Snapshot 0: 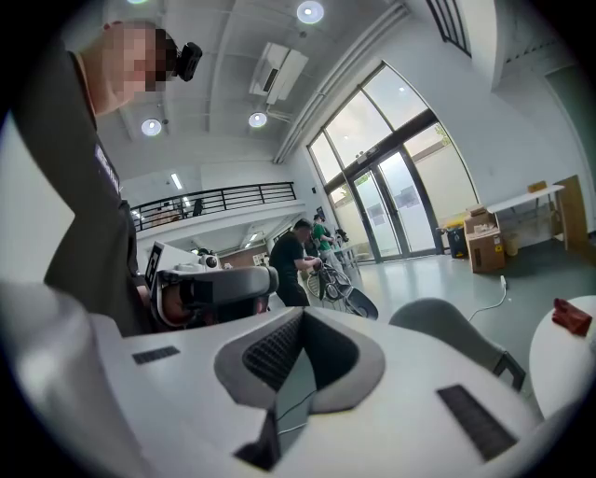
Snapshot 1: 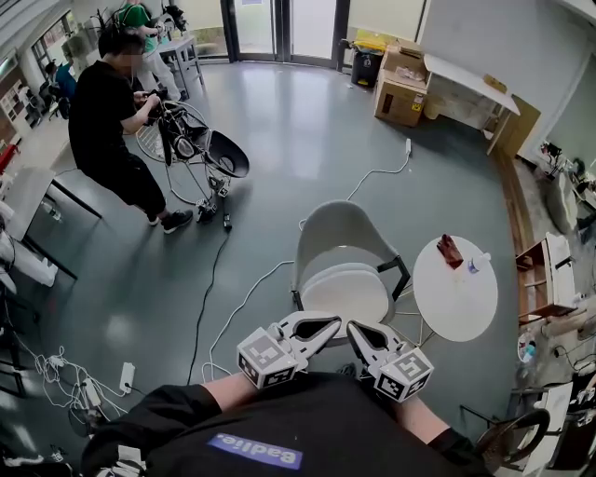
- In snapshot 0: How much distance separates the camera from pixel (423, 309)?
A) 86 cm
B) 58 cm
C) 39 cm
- C)
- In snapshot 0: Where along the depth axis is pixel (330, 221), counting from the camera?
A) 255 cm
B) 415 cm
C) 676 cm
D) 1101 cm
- B)
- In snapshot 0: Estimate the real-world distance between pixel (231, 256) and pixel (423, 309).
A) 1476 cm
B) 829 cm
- B)
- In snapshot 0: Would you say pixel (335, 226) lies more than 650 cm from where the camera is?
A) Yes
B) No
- B)
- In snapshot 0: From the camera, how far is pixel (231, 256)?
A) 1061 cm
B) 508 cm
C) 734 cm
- C)
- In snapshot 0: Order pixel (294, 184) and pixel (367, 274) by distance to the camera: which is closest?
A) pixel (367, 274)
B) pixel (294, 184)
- A)
